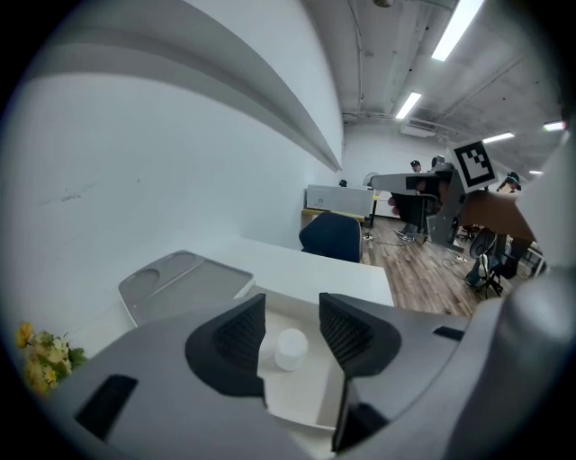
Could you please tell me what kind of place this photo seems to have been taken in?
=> It looks like an indoor workspace with a wood-look floor and strip lights on the ceiling.
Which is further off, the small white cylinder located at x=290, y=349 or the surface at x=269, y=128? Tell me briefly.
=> Farther: the surface at x=269, y=128
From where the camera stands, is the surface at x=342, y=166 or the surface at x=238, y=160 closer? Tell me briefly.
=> The surface at x=238, y=160, by the look of it.
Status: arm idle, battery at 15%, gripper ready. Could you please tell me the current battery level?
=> 15%
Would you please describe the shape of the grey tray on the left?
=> It is roughly rectangular with rounded corners.
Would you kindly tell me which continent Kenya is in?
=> Africa
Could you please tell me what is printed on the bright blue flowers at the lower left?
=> The flowers are actually yellow, and no print is visible.
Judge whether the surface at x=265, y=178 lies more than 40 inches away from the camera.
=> Nope
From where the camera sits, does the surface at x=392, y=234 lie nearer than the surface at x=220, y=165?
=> Nope
